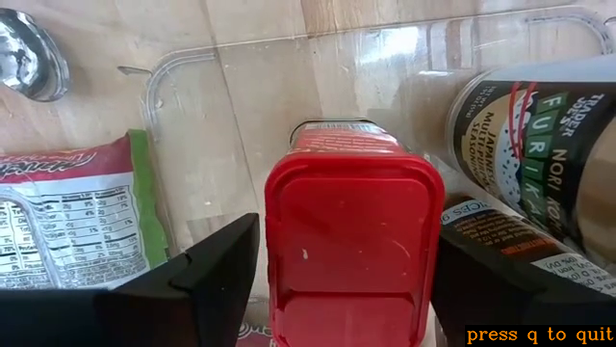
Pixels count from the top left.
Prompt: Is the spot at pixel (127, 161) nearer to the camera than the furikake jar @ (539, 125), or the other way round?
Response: Between the spot at pixel (127, 161) and the furikake jar @ (539, 125), the nearer to the camera turns out to be the furikake jar @ (539, 125).

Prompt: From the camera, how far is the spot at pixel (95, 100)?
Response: In this image, the depth of the spot at pixel (95, 100) is roughly 162mm.

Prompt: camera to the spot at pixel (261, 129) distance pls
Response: The picture puts the spot at pixel (261, 129) at a depth of 163mm.

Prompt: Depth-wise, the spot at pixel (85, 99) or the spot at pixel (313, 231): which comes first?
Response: In this photo, of the spot at pixel (85, 99) and the spot at pixel (313, 231), the one closer to the camera is the spot at pixel (313, 231).

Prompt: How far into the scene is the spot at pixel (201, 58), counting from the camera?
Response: Seen from the camera, the spot at pixel (201, 58) lies at a depth of 154mm.

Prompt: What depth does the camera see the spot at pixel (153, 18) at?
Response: From where the picture was taken, the spot at pixel (153, 18) is about 150mm away.

